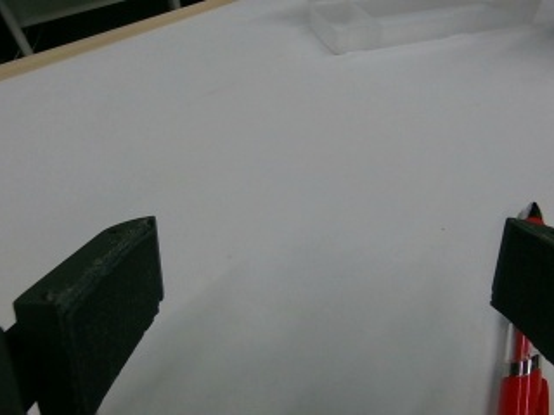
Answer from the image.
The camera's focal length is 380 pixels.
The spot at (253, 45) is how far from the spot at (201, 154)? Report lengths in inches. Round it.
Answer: ~7 inches.
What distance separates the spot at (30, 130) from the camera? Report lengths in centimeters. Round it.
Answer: ~28 centimeters.
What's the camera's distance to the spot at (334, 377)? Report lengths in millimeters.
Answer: ~140 millimeters.
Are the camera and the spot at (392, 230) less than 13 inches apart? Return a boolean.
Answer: True
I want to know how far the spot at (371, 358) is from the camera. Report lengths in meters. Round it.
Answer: ~0.14 meters.
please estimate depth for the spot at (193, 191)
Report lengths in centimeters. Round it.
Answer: ~22 centimeters.
